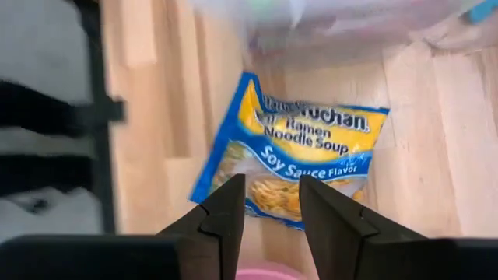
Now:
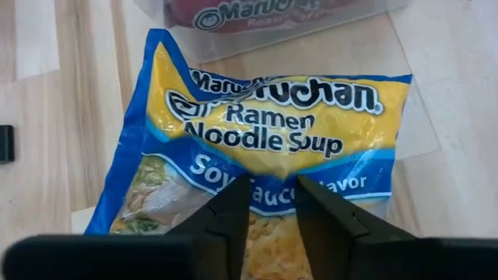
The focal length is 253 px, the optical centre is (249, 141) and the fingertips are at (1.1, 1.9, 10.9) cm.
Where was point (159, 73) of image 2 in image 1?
[250, 98]
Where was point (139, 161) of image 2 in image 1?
[227, 144]
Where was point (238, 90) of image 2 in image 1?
[286, 109]
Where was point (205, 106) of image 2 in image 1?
[272, 118]
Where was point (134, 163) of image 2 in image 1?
[223, 145]
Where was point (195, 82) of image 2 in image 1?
[264, 102]
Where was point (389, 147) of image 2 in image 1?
[370, 150]
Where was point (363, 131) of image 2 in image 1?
[357, 141]
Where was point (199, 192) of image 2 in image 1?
[263, 168]
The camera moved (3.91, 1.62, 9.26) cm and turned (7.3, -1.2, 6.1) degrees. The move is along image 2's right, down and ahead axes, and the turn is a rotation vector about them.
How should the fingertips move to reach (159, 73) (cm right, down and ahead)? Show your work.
Same point in image 1: (250, 98)
Lens distortion: small
Without the rotation = (250, 98) rotated by (-7.3, 1.2, -6.1) degrees = (252, 130)
Parallax in x = 252 - 159 = 93 px
Pixels from centre = 252 - 249 = 3 px
Depth = (focal length * move right - pixels from centre * move ahead) / parallax = (253 * 3.91 - 3 * 9.26) / 93 = (989.23 - 27.78) / 93 = 961.45 / 93 = 10.3 cm
Right of the camera = (x - centre x) * depth / focal length = (159 - 249) * 10.3 / 253 = -3.7 cm
Down from the camera = (y - centre y) * depth / focal length = (73 - 141) * 10.3 / 253 = -2.8 cm
From the fingertips = (right, down, depth) - fingertips = (-3.7, -2.8, 10.3) - (1.1, 1.9, 10.9) = (-4.8, -4.7, -0.6) cm
Would the fingertips close on that exact spot? no
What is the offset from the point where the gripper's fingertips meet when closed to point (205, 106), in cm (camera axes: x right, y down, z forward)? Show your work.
Same point in image 1: (272, 118)
Lens distortion: small
Without the rotation = (272, 118) rotated by (-7.3, 1.2, -6.1) degrees = (276, 148)
Parallax in x = 276 - 205 = 71 px
Pixels from centre = 276 - 249 = 27 px
Depth = (focal length * move right - pixels from centre * move ahead) / parallax = (253 * 3.91 - 27 * 9.26) / 71 = (989.23 - 250.02) / 71 = 739.21 / 71 = 10.4 cm
Right of the camera = (x - centre x) * depth / focal length = (205 - 249) * 10.4 / 253 = -1.8 cm
Down from the camera = (y - centre y) * depth / focal length = (106 - 141) * 10.4 / 253 = -1.4 cm
From the fingertips = (right, down, depth) - fingertips = (-1.8, -1.4, 10.4) - (1.1, 1.9, 10.9) = (-2.9, -3.3, -0.5) cm
Would the fingertips close on that exact spot? no
